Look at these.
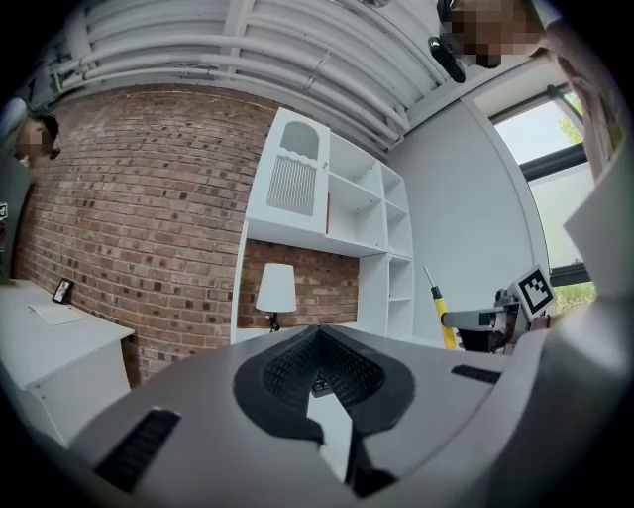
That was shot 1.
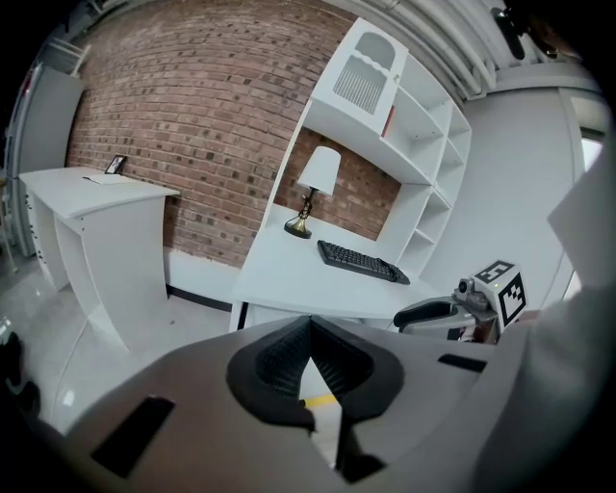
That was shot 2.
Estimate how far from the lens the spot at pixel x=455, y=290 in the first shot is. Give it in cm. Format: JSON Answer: {"estimate_cm": 83.9}
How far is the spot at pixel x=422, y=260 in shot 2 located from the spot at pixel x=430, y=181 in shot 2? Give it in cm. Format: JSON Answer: {"estimate_cm": 50.0}
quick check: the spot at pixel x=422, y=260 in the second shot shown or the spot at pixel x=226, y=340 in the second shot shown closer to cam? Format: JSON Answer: {"estimate": "spot at pixel x=226, y=340 in the second shot shown"}
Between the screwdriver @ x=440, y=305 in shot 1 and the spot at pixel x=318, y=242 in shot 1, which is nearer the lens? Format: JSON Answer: {"estimate": "screwdriver @ x=440, y=305 in shot 1"}
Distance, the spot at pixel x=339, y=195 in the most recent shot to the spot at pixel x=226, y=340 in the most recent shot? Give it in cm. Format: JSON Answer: {"estimate_cm": 88.7}
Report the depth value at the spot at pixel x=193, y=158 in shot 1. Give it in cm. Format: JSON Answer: {"estimate_cm": 63.3}
